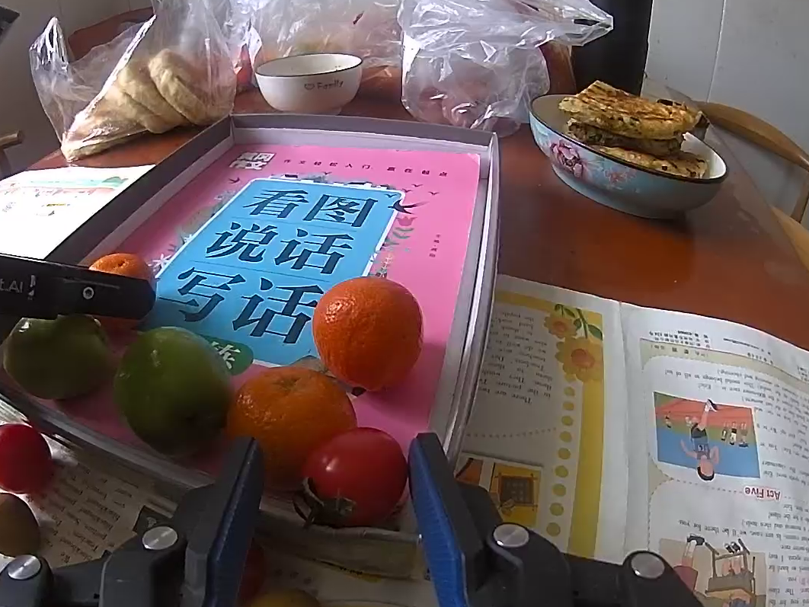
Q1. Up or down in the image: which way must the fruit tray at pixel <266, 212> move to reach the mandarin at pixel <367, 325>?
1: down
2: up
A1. 1

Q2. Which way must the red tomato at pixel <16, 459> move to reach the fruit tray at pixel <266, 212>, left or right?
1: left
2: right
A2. 2

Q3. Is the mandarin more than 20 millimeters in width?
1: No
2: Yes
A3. 2

